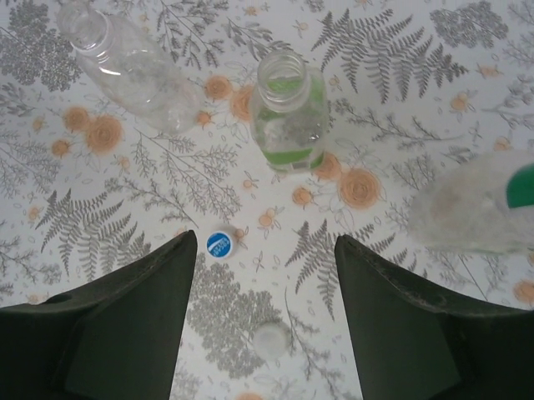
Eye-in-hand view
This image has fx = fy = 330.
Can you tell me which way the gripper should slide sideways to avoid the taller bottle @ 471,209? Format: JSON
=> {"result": "left"}
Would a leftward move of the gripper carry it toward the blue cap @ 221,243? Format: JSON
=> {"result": true}
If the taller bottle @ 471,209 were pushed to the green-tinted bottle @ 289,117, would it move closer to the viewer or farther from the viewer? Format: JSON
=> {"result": "closer"}
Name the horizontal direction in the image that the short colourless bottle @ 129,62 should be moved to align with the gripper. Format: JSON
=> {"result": "right"}
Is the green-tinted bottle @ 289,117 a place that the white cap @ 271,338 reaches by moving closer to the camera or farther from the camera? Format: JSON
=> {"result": "closer"}
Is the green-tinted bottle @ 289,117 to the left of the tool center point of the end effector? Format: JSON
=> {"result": false}
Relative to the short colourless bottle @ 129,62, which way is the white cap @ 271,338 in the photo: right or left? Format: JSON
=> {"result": "right"}
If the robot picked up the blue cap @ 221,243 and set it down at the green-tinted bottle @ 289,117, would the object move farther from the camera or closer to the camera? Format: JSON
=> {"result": "closer"}
